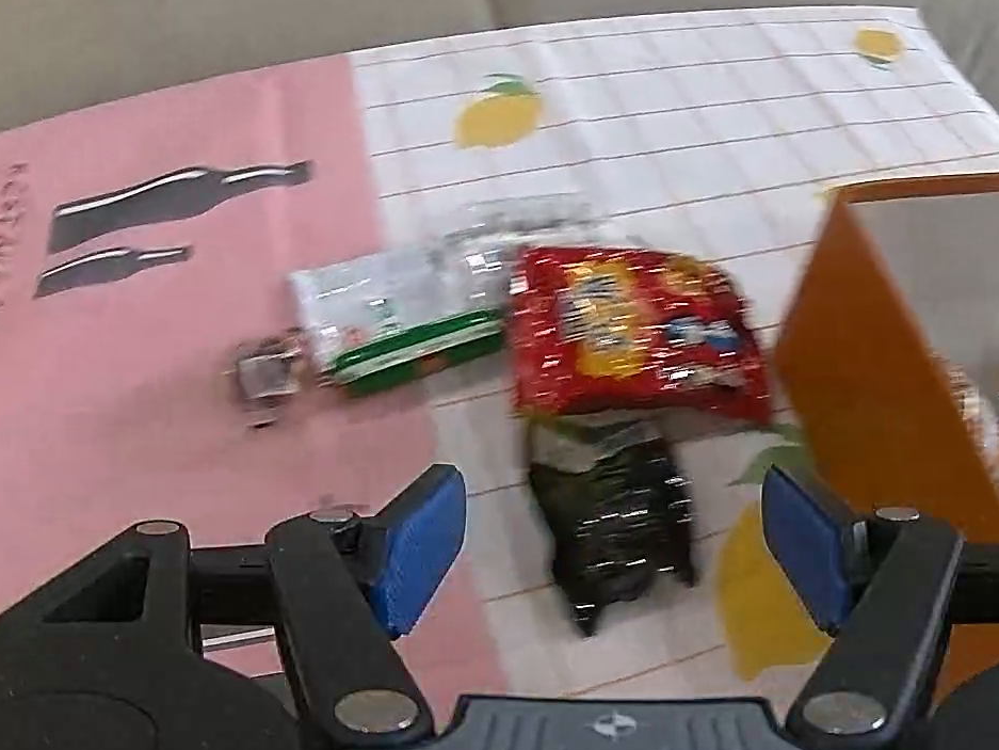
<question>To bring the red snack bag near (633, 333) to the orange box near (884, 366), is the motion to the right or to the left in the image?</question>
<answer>right</answer>
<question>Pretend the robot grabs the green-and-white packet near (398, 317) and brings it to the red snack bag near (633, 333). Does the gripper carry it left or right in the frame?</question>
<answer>right</answer>
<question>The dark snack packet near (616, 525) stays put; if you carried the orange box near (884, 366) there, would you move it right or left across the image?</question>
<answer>left</answer>
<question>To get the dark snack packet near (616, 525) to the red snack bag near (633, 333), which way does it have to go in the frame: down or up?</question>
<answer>up</answer>
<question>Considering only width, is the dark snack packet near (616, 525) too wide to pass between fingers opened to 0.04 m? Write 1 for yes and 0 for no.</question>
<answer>1</answer>
